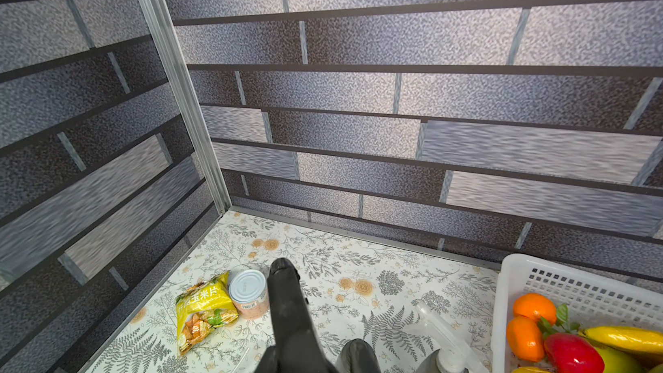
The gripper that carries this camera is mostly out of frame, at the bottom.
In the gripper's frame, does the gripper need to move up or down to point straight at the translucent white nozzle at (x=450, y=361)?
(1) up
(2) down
2
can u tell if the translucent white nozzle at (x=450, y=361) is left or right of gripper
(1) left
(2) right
2
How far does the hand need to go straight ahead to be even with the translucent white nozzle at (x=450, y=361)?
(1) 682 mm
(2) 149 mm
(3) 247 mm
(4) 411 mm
2
